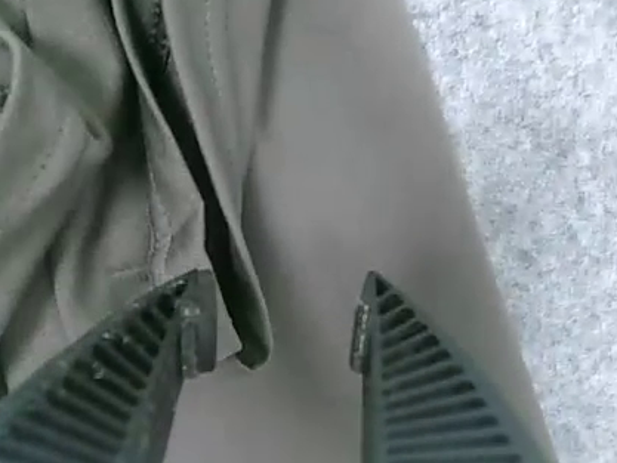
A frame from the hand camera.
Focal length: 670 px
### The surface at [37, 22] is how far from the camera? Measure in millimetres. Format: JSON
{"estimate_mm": 151}

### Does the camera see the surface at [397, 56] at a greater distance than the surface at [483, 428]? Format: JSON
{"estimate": true}

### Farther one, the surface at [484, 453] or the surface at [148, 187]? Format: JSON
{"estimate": "surface at [148, 187]"}

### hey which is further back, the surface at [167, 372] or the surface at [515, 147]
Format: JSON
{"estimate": "surface at [515, 147]"}

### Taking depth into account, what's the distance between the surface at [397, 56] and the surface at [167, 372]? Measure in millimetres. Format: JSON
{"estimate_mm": 110}

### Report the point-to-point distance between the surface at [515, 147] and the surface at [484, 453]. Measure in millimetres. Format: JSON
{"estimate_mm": 132}

